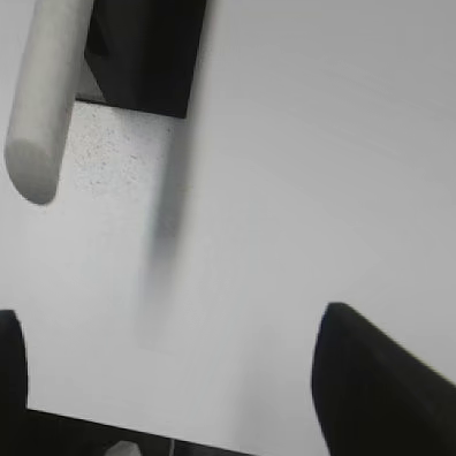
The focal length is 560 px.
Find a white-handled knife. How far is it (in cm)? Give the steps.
Position in the image: (50, 95)
Edges: (18, 81), (76, 94)
Size in pixels = sqrt((76 - 18)^2 + (94 - 81)^2) = 59 px
Real size: about 2.1 cm
Depth = focal length * real size / size in pixels = 560 * 2.1 / 59 = 19.9 cm
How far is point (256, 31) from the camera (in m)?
0.348
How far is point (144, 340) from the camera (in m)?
0.330
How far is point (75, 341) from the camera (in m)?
0.332
